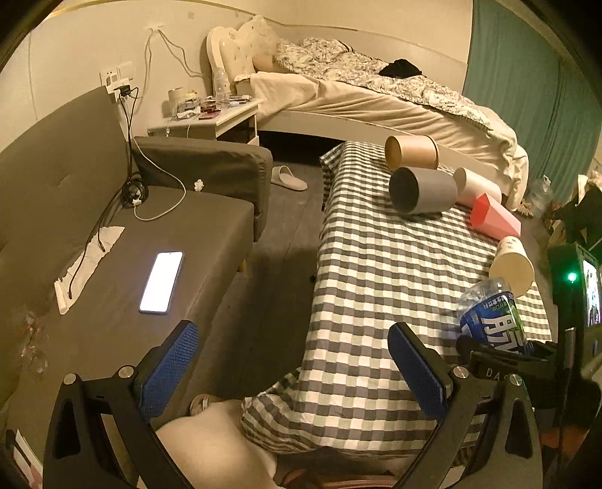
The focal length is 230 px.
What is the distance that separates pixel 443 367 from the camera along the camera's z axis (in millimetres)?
67

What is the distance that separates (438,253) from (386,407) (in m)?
0.21

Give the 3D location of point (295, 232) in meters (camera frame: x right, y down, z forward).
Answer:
(0.013, -0.112, 1.018)

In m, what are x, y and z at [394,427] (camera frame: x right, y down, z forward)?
(0.085, 0.141, 0.140)

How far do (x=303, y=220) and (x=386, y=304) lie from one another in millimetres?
887

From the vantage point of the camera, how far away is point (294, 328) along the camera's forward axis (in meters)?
0.74

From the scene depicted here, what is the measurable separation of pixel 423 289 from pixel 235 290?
26.84 inches

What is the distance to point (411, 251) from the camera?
10.58 inches

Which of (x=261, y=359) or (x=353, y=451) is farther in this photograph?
(x=261, y=359)

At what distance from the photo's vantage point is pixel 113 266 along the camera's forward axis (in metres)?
0.48

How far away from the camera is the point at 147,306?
412 mm

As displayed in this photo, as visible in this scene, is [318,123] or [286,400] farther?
[318,123]

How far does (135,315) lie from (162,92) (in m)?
1.04

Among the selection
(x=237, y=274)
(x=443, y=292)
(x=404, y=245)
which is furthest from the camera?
(x=237, y=274)

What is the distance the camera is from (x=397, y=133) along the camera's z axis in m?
1.04

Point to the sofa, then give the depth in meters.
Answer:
(135, 245), 0.527 meters

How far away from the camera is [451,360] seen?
176 mm

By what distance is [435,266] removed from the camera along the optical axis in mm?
256
